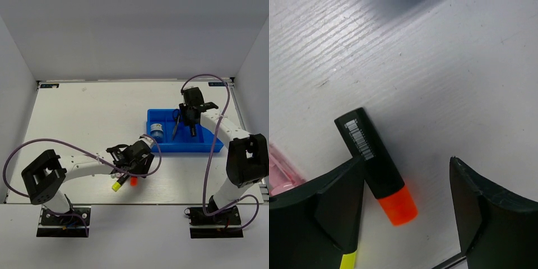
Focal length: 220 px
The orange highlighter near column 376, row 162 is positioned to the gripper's left.
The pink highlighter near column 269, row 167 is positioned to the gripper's left.
